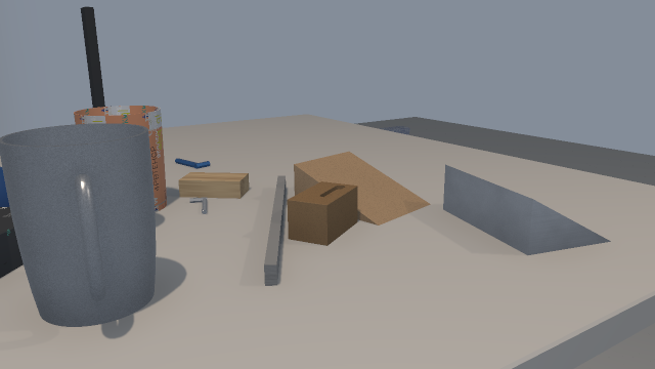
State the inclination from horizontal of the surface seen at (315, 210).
90 deg.

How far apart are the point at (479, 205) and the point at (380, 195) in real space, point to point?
0.121 m.

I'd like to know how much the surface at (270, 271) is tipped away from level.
90 deg.

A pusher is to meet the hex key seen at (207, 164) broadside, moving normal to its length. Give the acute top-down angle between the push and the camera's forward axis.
42 deg.

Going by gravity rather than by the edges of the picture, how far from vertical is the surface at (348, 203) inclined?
0 deg.

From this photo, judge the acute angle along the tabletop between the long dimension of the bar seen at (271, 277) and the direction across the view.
87 deg.

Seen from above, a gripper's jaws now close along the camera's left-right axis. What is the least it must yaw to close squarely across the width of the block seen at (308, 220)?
26 deg.

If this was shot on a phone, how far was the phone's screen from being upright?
15 deg.

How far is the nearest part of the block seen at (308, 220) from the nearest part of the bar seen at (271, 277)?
0.007 m.

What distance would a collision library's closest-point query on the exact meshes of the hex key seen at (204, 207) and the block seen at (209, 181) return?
0.013 m.

